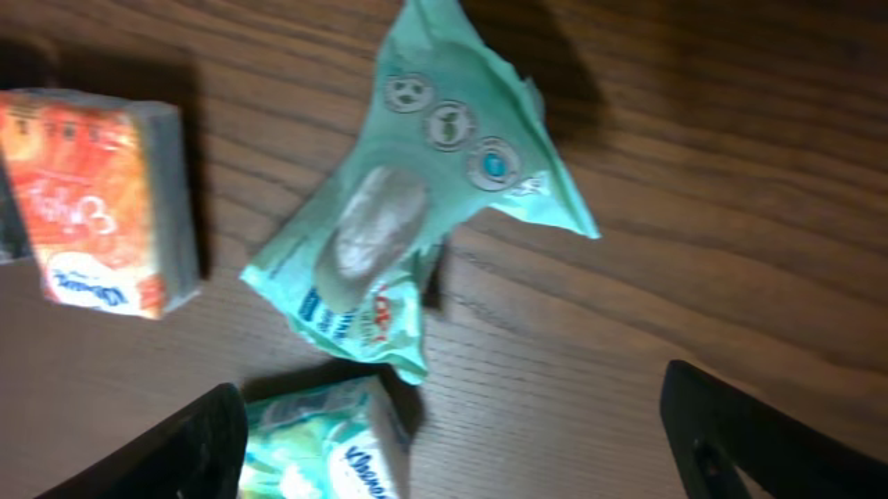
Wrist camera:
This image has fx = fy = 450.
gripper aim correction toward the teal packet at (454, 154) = 0 centimeters to the right, 4 centimeters up.
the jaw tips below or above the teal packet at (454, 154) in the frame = Below.
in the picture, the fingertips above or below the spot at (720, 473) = Above.
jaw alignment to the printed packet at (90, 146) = 11 centimeters to the left, 4 centimeters up.
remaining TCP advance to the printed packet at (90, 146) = 6 centimeters.
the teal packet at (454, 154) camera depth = 11 centimeters.
